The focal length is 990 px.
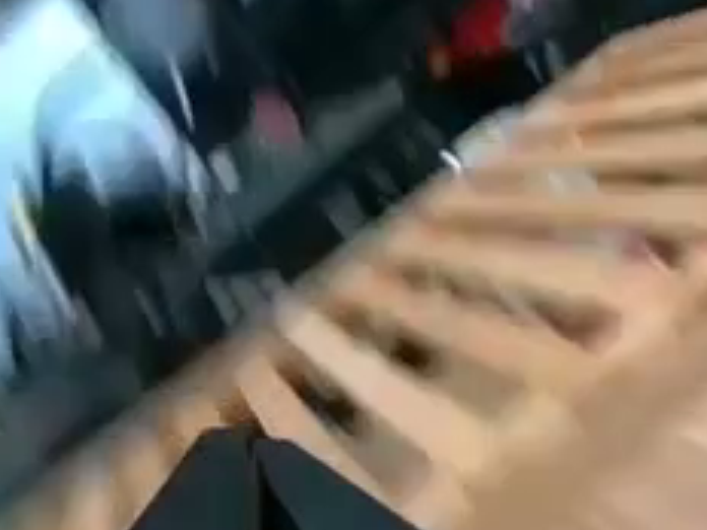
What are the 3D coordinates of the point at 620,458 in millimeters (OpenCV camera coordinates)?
(54, 41, 217)

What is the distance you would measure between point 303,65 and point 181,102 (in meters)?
0.426

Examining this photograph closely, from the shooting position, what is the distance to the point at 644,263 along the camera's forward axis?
255 mm

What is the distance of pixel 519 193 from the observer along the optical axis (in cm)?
37.8

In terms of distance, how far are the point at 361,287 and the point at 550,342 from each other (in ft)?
0.546

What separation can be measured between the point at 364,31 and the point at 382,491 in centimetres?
321.3

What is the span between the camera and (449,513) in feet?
0.689

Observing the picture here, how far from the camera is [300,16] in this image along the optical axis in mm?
3313

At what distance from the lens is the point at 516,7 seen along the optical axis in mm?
2937

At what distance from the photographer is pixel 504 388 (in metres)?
0.243

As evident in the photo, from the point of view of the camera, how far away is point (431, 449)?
24.1 cm

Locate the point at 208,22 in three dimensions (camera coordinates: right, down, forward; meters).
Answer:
(-0.480, -0.793, 3.231)

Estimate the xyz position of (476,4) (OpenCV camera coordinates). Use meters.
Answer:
(0.363, -0.799, 3.179)

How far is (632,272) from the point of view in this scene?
0.832 feet

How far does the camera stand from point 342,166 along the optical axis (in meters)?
1.293

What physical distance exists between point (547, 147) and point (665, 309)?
0.613 ft
